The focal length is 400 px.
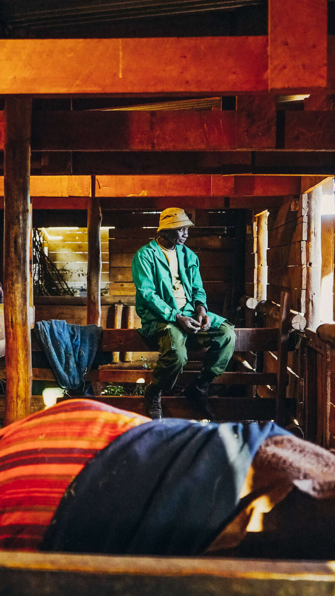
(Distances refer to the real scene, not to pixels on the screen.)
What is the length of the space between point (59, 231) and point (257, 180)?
6.94m

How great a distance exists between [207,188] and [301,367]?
2711mm

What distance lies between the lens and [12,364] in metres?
3.50

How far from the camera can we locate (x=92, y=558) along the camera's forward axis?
38.5 inches

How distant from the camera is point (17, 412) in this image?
3475mm

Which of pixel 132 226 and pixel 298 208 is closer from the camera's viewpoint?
pixel 298 208

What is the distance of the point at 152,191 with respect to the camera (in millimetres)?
5629

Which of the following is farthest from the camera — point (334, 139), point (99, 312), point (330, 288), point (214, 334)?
point (99, 312)

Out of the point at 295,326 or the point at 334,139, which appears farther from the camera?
the point at 295,326

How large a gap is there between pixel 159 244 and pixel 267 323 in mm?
3315

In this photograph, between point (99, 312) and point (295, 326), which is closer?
point (295, 326)

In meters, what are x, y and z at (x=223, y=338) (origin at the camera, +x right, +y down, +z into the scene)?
(0.59, 0.43, 4.24)

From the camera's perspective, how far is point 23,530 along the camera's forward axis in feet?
3.50

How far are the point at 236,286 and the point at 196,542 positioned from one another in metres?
8.24

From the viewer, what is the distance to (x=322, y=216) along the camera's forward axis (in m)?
5.01

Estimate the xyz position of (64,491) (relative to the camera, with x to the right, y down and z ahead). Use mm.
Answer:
(-279, 522, 1083)

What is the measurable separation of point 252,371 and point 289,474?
6391 mm

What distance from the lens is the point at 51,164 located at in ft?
14.2

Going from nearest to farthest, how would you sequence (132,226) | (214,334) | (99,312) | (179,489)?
(179,489) → (214,334) → (99,312) → (132,226)

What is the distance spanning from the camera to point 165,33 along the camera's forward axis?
482 cm

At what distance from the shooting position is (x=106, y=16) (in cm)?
455

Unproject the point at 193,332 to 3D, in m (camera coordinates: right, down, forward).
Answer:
(0.26, 0.36, 4.13)

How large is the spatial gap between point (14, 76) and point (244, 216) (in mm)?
7134
